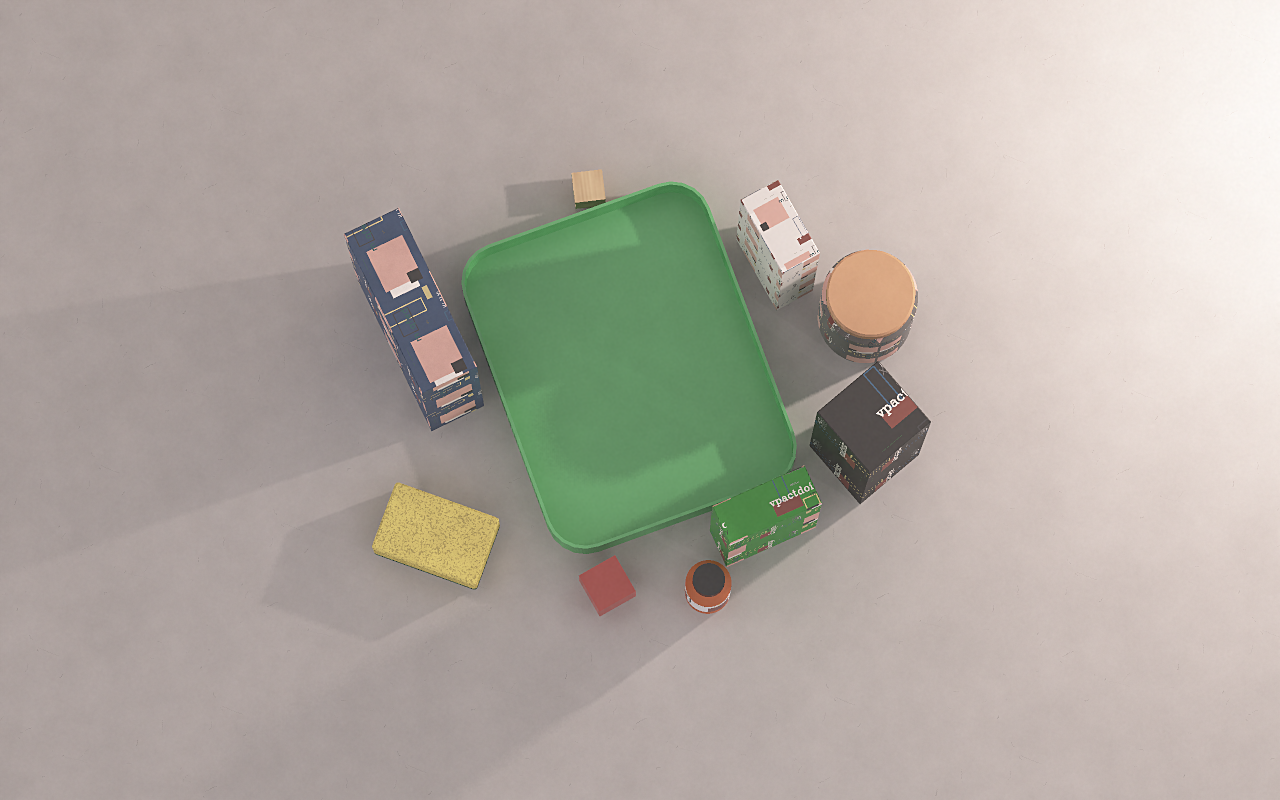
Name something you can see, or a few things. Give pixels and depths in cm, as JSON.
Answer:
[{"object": "box", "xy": [777, 244], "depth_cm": 447.3}, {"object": "bottle", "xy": [708, 586], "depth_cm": 452.1}]

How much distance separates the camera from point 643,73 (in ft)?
15.386

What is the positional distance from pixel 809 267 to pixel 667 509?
0.914 feet

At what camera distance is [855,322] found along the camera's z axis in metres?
4.521

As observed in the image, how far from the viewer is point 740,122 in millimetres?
4682

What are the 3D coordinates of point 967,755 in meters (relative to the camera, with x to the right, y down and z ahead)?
(0.306, 0.332, 4.584)

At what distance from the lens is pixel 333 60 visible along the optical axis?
4.691m

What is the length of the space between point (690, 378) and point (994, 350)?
0.289 m

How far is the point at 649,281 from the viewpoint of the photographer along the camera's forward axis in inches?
183.21

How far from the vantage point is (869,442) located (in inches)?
174.38

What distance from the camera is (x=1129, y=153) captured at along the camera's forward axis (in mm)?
4677

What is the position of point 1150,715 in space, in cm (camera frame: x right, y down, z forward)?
(47.7, 29.5, 459.0)

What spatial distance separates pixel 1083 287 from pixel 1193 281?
10.5 cm

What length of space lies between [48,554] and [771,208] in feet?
2.492

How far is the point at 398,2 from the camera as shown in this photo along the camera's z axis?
185.07 inches
